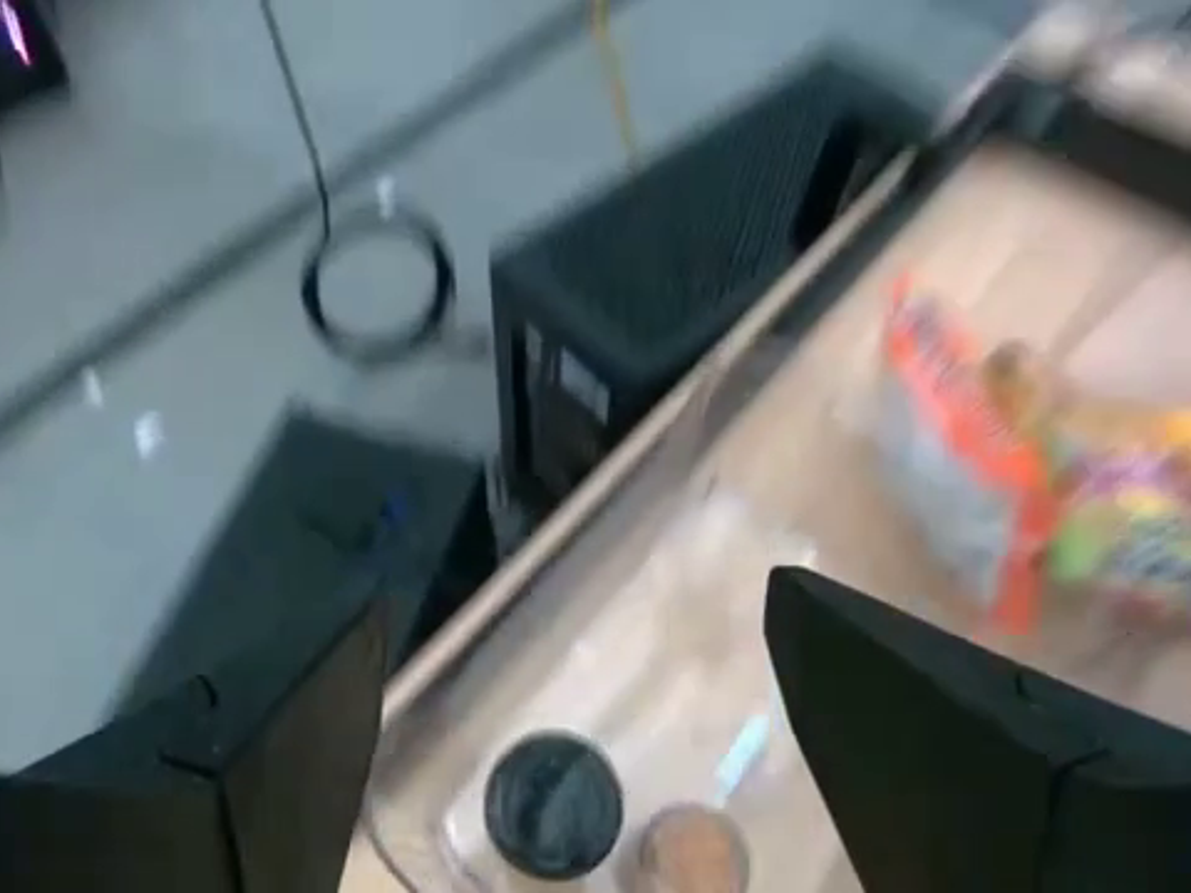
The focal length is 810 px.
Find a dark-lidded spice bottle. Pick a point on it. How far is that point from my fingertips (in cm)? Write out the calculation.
Where the fingertips would meet: pixel (572, 594), depth ≈ 11.0 cm
Dark-lidded spice bottle: pixel (552, 802), depth ≈ 25.0 cm
Forward = object depth - fingertip depth = 25.0 - 11.0 = 14.0 cm
Right of the fingertips ≈ 0.7 cm
Down from the fingertips ≈ 8.9 cm
Distance = sqrt(forward^2 + right^2 + down^2) = sqrt(14.0^2 + 0.7^2 + 8.9^2) = 16.6 cm
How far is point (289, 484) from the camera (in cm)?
82.8
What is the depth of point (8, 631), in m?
1.279
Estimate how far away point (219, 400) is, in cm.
149.9
